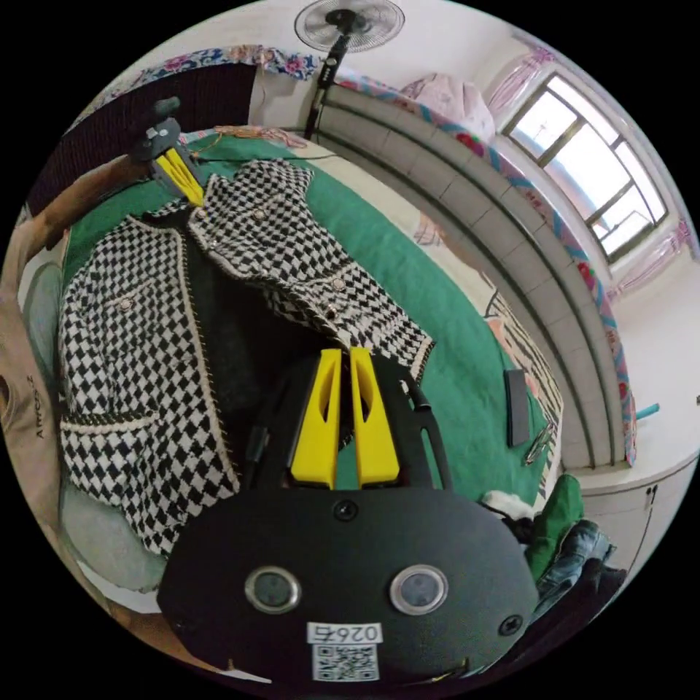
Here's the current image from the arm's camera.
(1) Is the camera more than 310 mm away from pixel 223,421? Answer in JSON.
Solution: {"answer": false}
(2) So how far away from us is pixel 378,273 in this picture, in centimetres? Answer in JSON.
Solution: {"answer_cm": 41.4}
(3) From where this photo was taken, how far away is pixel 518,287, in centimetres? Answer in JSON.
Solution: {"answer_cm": 93.9}
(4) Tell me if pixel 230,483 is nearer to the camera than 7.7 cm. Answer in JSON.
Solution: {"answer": false}
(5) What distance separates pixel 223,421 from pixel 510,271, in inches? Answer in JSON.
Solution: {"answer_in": 55.8}
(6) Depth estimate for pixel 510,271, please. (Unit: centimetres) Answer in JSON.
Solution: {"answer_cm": 92.6}
